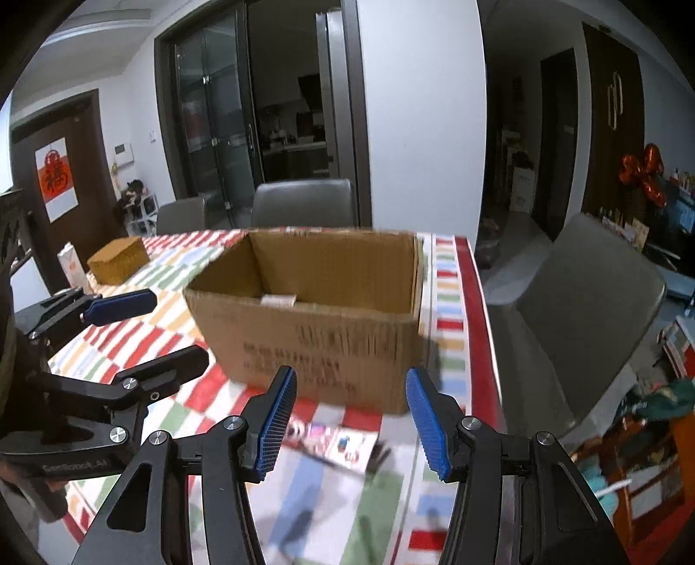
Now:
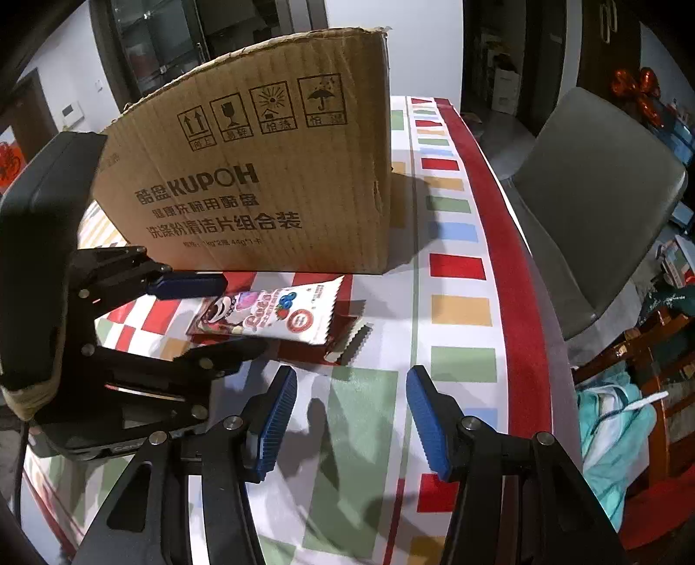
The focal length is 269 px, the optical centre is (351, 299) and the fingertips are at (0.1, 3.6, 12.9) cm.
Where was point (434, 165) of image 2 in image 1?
[445, 326]
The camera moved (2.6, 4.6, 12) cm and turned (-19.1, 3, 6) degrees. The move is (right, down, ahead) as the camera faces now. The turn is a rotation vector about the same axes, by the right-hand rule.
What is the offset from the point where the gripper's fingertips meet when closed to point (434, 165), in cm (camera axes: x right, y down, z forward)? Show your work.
In image 1: (445, 326)
Lens distortion: too large to triangulate
Depth ≈ 25.8 cm
Right of the camera ≈ 9.0 cm
Down from the camera ≈ -14.6 cm
Offset = (right, down, depth) - fingertips = (9.0, -14.6, 25.8) - (0.1, 3.6, 12.9) = (8.9, -18.2, 12.9) cm
Between the fingers? no
